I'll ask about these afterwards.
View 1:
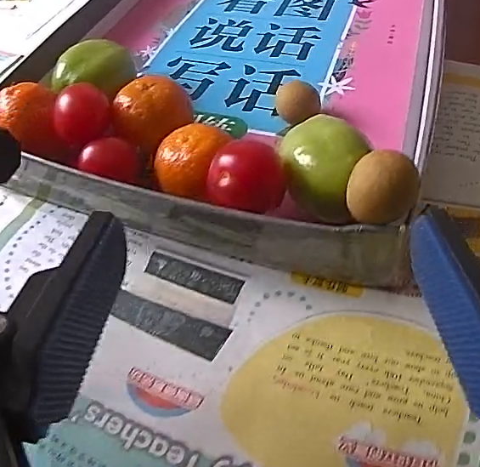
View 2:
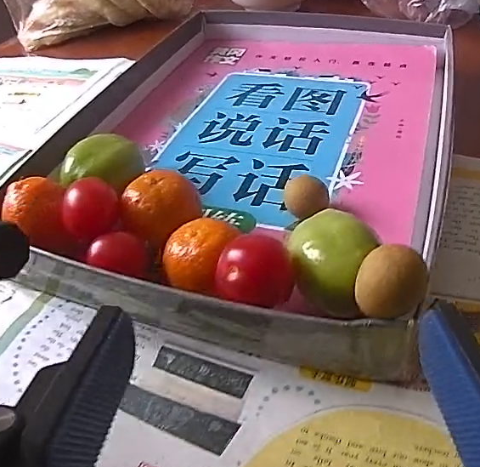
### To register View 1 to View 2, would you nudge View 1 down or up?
down

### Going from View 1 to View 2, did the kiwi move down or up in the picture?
down

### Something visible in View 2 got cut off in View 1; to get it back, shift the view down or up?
up

